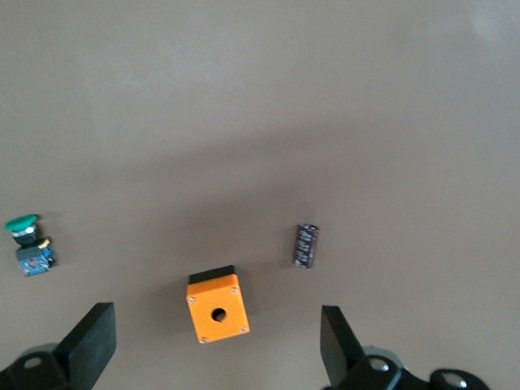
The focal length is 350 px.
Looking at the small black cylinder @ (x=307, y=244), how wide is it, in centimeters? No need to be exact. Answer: about 3 centimeters
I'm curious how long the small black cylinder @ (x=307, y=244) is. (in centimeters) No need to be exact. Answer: about 7 centimeters
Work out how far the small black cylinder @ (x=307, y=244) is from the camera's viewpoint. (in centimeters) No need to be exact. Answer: about 52 centimeters
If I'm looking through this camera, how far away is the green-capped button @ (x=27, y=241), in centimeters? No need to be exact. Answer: about 47 centimeters
